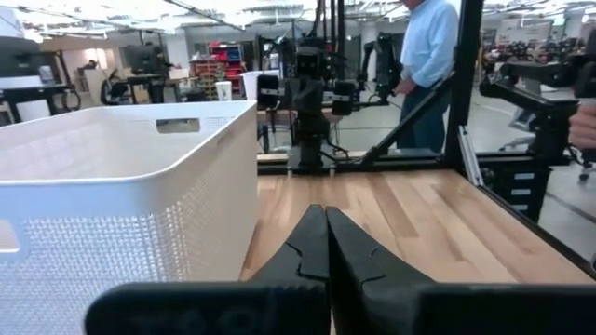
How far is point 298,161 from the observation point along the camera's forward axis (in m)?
0.84

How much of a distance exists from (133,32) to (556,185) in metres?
5.85

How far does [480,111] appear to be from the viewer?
5266mm

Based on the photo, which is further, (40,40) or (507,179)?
(40,40)

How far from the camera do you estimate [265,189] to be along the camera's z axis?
730mm

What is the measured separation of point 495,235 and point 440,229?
84 mm

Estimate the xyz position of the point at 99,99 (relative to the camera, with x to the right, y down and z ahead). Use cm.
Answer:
(-313.4, -111.0, 466.6)

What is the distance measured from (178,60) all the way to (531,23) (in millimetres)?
5309

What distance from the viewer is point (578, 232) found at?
205.8cm

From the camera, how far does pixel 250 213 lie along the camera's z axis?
494 millimetres

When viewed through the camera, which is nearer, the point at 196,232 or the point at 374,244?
the point at 374,244

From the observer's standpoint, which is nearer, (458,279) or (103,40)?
(458,279)

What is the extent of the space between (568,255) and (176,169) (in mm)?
539

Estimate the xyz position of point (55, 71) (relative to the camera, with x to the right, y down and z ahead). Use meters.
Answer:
(-3.411, -1.382, 4.161)

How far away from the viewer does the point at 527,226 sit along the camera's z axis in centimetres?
51.4

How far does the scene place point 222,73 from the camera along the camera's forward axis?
172.10 inches

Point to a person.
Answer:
(430, 56)

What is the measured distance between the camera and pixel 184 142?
1.806ft
